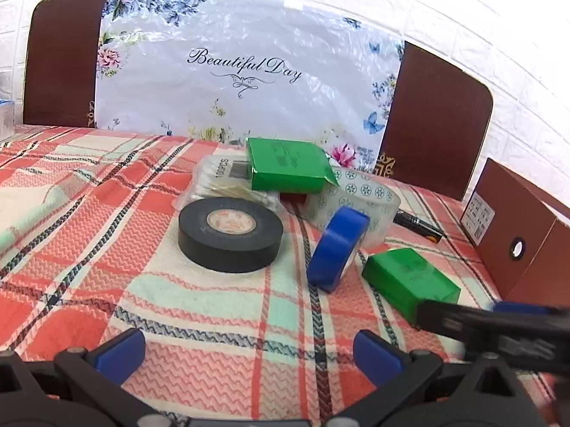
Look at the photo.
In a horizontally flipped copy of this photo, which side of the cotton-swab pack would the blue tape roll at (337, 249) be on: left or right? Answer: Left
If you index the photo as a matrix with rows counted from the top, does the cotton-swab pack sit in a later row than the blue tape roll at (337, 249)? Answer: No
A person stands opposite the camera, facing it. Is 'reach right from the black tape roll at (231, 234)' the right advice for getting the blue tape roll at (337, 249)? Answer: No
